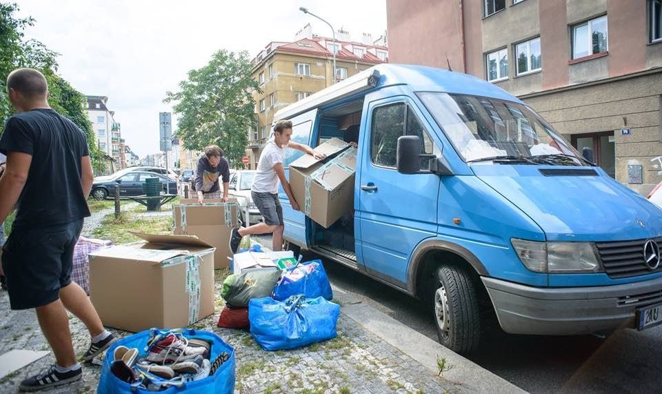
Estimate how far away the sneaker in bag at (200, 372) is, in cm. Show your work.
Endpoints: (186, 381), (209, 361)
True span ≈ 15.8 cm
Span in the image = √((209 - 186)² + (381 - 361)²) = 30 px
Focal length ≈ 440 px
Depth = focal length · true span / span in the image = 440 · 15.8 / 30 = 231.7 cm
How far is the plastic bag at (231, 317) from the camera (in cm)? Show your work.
Endpoints: (217, 321), (249, 321)
True span ≈ 26.7 cm
Span in the image = 249 - 217 = 32 px
Depth = focal length · true span / span in the image = 440 · 26.7 / 32 = 367.1 cm
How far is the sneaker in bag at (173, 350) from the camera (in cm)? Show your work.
Endpoints: (147, 351), (209, 345)
True span ≈ 35.4 cm
Span in the image = √((209 - 147)² + (351 - 345)²) = 62 px
Depth = focal length · true span / span in the image = 440 · 35.4 / 62 = 251.2 cm
